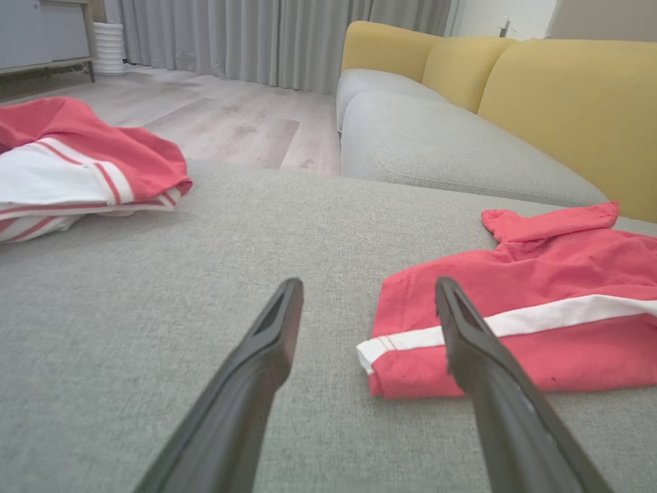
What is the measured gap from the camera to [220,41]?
3356mm

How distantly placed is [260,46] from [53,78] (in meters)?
1.710

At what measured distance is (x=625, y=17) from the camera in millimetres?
1082

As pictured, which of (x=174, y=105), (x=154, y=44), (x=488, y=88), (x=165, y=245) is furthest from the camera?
(x=154, y=44)

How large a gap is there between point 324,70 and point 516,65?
2.553 m

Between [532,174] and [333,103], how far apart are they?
9.006 feet

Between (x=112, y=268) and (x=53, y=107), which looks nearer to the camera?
(x=112, y=268)

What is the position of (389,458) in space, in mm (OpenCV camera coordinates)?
(28, 98, 147)

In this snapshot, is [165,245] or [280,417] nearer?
[280,417]

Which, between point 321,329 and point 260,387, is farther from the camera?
point 321,329

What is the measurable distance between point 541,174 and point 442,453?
703 mm

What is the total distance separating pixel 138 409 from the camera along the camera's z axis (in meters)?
0.159

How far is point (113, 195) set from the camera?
10.21 inches

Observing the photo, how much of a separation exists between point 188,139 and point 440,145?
1363mm

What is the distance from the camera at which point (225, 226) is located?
0.946 feet

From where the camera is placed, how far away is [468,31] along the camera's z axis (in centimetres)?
257.2

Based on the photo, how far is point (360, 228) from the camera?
304mm

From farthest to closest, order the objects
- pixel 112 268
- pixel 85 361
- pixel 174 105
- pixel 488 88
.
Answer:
1. pixel 174 105
2. pixel 488 88
3. pixel 112 268
4. pixel 85 361

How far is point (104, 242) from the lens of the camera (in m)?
0.258

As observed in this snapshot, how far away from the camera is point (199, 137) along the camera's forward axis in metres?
1.738

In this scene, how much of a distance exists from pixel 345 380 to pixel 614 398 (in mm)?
164

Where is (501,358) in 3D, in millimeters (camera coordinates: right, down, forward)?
(38, 25, 69)

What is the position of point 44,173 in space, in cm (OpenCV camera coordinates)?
(-20.1, -5.2, 25.5)
